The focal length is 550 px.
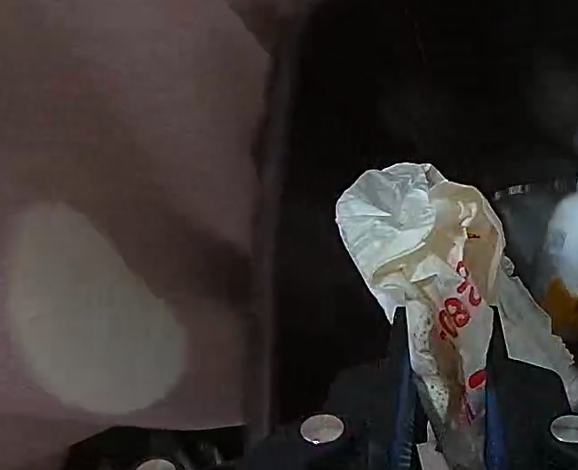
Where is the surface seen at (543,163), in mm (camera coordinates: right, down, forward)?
(208, -59, 411)

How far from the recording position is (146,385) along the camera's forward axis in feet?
0.533

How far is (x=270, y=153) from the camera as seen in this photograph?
23.0 centimetres

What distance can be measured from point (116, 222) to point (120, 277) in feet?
0.064

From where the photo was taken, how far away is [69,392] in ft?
0.461

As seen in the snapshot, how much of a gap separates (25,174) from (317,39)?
6.46 inches

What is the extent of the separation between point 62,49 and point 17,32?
1.7 centimetres

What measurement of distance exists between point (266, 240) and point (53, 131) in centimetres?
9.9

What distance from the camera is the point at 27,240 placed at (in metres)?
0.134

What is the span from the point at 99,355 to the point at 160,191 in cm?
6.6

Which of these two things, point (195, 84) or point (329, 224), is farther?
point (329, 224)

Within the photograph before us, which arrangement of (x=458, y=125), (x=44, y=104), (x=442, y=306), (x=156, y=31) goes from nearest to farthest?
(x=442, y=306) → (x=44, y=104) → (x=156, y=31) → (x=458, y=125)

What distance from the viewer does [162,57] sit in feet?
0.560

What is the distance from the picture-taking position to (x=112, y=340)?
5.99 inches

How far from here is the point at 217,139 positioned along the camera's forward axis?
0.207 metres

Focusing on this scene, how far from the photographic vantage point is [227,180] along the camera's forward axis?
21.5 cm

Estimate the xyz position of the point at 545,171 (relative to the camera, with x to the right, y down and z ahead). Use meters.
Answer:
(0.212, -0.053, 0.417)

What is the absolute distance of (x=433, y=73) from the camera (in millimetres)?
314

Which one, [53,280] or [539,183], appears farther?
[539,183]

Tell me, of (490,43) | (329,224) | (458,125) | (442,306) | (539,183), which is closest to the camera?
(442,306)

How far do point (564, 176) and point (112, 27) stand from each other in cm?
38.9

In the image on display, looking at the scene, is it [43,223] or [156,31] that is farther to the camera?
[156,31]

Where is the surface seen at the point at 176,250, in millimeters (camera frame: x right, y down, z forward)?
(-43, 6, 203)
